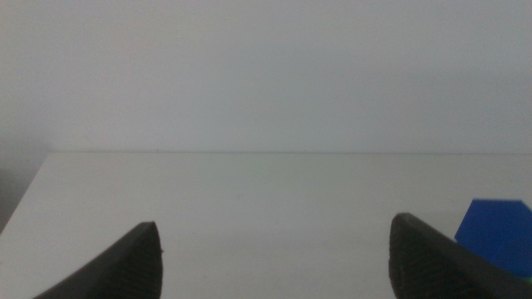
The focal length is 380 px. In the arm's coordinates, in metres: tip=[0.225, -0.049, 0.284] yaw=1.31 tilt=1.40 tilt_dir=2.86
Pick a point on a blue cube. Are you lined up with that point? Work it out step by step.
Blue cube: at (497, 235)
Spot straight below the gripper: below the image
Offset right in the image: about 0.217 m
Offset up in the image: about 0.159 m
Image right, in the arm's axes = (cos(yaw), sin(yaw)) = (cos(1.31), sin(1.31)) = (0.258, 0.966)
Image up, in the arm's axes = (-sin(yaw), cos(yaw)) = (-0.966, 0.258)
Move = offset right * image right + offset up * image up = 0.217 * (0.258, 0.966) + 0.159 * (-0.966, 0.258) = (-0.098, 0.251) m
New position = tip + move = (0.225, -0.049) + (-0.098, 0.251) = (0.127, 0.202) m
Length of the move = sqrt((-0.098)^2 + 0.251^2) = 0.269 m
Lined up (within 0.02 m)? 0.269 >= 0.02, so no
